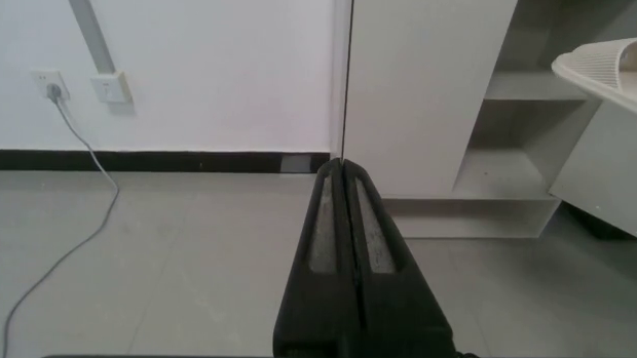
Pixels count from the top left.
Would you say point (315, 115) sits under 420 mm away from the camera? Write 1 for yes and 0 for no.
0
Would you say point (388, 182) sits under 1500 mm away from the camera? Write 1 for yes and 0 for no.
1
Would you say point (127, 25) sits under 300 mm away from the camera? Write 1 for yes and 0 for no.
0
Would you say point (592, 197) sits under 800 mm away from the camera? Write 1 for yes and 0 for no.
1
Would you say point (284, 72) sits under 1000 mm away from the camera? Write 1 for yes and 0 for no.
1
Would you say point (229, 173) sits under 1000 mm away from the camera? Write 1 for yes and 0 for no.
1
